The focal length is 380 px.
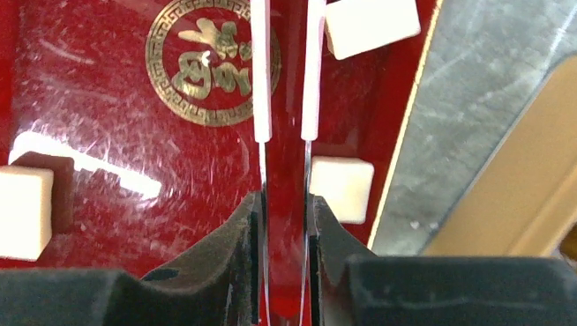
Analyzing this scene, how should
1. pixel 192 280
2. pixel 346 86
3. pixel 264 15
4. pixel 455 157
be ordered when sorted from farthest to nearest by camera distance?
pixel 455 157 > pixel 346 86 > pixel 264 15 > pixel 192 280

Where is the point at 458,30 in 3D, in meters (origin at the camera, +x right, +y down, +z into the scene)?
(0.077, -0.060, 0.168)

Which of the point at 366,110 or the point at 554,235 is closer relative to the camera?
the point at 554,235

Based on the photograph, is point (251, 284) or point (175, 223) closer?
point (251, 284)

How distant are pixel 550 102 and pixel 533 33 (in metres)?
0.03

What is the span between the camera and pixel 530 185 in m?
0.16

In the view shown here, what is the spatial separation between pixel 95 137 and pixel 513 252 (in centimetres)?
18.1

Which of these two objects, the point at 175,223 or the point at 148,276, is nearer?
the point at 148,276

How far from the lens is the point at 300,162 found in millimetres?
170

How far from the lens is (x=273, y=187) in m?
0.17

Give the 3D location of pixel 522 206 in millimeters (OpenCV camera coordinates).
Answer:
(99, 18, 158)

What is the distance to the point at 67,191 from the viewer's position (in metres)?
0.17

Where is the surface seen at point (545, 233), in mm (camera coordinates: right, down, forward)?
(99, 27, 142)

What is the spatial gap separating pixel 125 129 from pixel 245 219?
8.4 centimetres

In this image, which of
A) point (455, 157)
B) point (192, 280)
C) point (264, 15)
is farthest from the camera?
point (455, 157)

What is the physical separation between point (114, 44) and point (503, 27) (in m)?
0.17

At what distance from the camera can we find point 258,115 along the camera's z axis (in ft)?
0.46

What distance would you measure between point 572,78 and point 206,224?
0.591 ft

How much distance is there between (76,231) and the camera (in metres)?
0.17

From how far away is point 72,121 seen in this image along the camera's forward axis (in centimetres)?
16.3

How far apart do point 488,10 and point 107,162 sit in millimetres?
183

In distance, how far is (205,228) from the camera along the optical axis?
181 mm

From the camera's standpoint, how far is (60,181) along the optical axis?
16.9 centimetres
